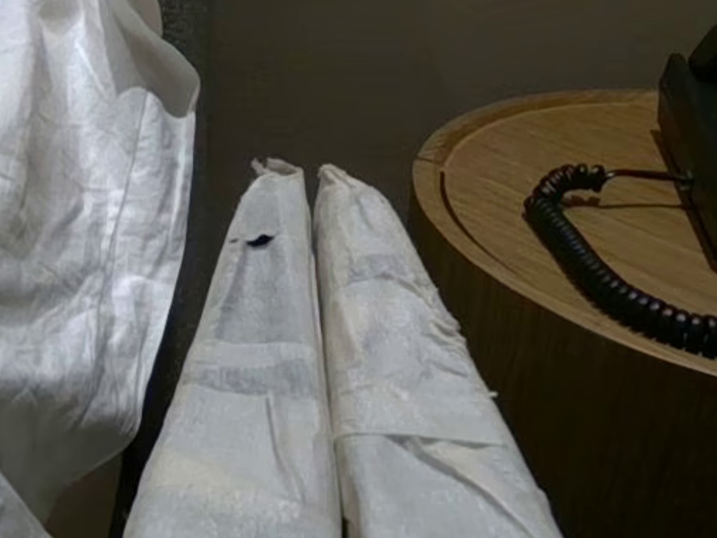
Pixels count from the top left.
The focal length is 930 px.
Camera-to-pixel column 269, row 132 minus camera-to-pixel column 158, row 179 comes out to 343 millimetres.
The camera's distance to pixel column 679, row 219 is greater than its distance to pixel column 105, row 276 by 85 millimetres.
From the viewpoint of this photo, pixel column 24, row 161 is 387 millimetres away.
